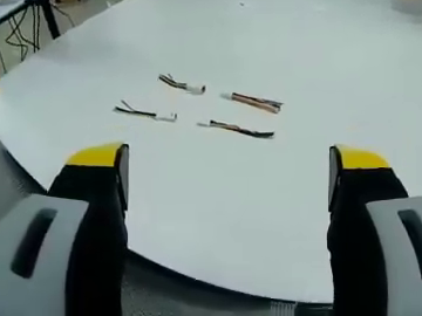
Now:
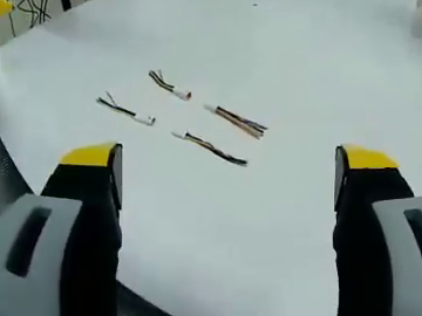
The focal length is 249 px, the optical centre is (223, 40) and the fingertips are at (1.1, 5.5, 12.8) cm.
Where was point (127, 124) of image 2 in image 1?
[148, 124]
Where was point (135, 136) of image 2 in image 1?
[158, 133]
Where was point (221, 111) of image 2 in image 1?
[237, 96]
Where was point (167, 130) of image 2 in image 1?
[191, 122]
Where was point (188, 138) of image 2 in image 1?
[213, 125]
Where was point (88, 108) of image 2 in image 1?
[105, 117]
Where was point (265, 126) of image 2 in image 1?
[280, 102]
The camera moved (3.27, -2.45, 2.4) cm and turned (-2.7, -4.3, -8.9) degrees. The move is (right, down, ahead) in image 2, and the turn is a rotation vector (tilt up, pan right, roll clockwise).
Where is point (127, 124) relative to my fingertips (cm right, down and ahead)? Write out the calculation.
Match in image 1: (148, 124)
Lens distortion: too large to triangulate
Estimated depth ≈ 27.5 cm
Right of the camera ≈ -11.7 cm
Down from the camera ≈ 10.2 cm
From the fingertips = (right, down, depth) - fingertips = (-11.7, 10.2, 27.5) - (1.1, 5.5, 12.8) = (-12.8, 4.7, 14.7) cm
Would closing now pinch that exact spot? no
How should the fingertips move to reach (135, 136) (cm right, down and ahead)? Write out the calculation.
Match in image 1: (158, 133)
Lens distortion: too large to triangulate
Estimated depth ≈ 25.9 cm
Right of the camera ≈ -10.2 cm
Down from the camera ≈ 11.0 cm
From the fingertips = (right, down, depth) - fingertips = (-10.2, 11.0, 25.9) - (1.1, 5.5, 12.8) = (-11.3, 5.5, 13.1) cm
Would closing now pinch that exact spot? no
